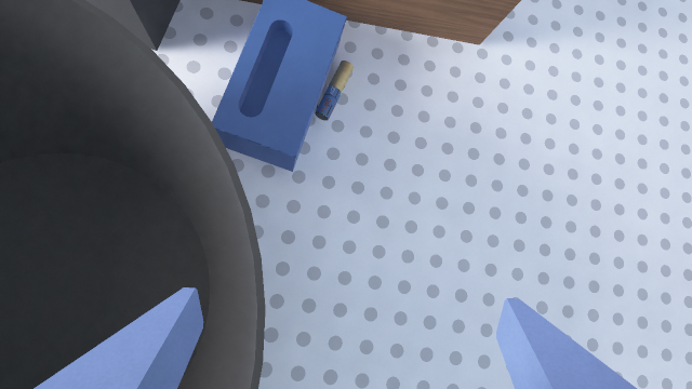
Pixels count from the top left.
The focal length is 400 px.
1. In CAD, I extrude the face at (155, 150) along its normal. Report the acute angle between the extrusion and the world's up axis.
68°.
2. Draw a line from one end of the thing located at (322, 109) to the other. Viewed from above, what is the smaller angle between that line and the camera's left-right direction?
66°.
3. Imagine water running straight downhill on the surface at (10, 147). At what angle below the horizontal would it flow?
64°.
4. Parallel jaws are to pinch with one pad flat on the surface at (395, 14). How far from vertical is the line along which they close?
90°.
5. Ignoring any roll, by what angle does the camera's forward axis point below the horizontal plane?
76°.
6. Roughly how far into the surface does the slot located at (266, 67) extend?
1 cm.
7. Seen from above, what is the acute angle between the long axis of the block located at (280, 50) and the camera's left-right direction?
72°.
